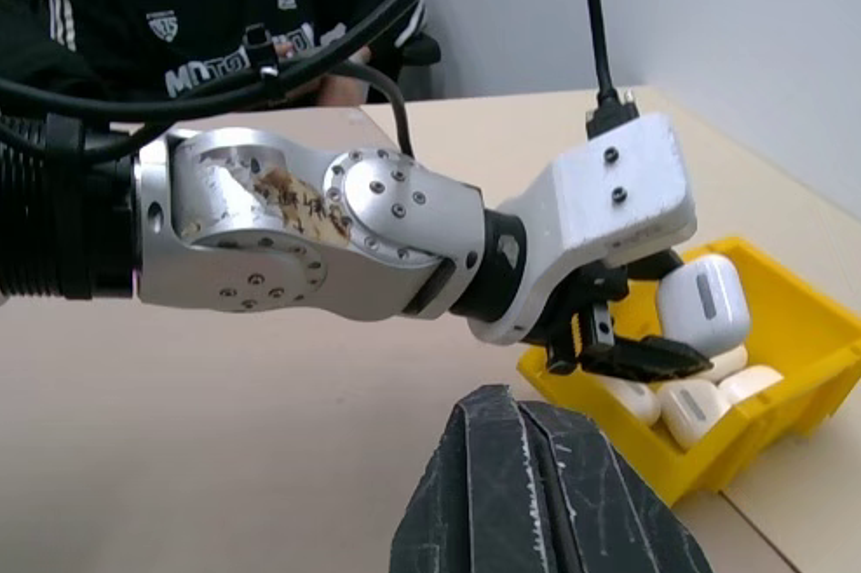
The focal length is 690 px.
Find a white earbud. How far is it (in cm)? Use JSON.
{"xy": [701, 298], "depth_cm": 32.5}
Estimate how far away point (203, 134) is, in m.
0.237
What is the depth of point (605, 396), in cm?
36.1
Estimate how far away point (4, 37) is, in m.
0.862
